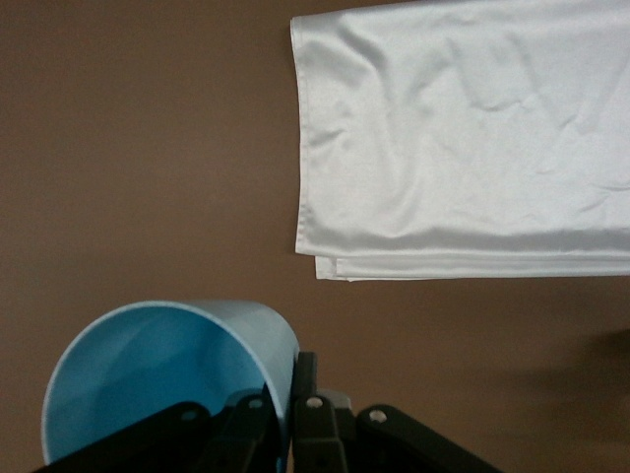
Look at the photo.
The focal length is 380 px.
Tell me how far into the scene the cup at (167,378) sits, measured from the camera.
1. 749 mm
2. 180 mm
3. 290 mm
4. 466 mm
2. 180 mm
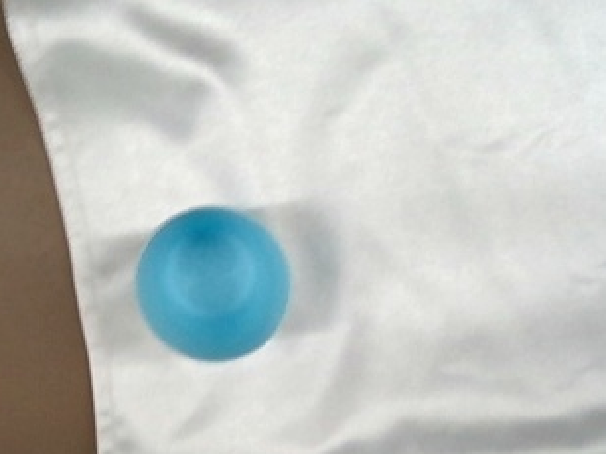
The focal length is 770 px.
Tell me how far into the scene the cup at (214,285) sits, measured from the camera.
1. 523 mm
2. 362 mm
2. 362 mm
